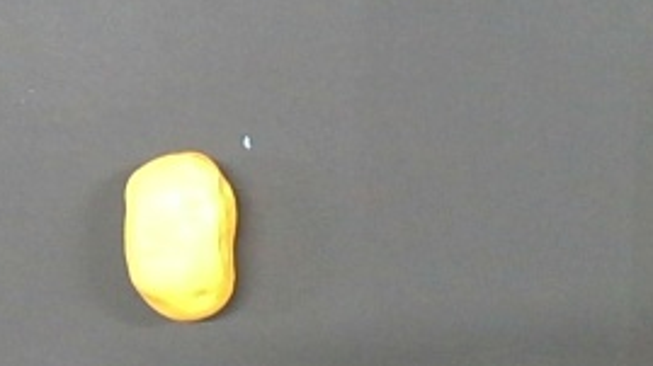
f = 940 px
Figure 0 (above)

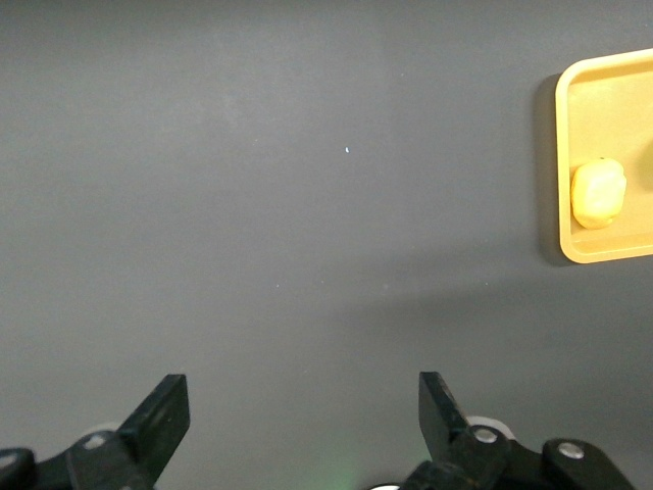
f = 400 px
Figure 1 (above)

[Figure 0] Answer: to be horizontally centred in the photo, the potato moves right.
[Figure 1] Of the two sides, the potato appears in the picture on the right.
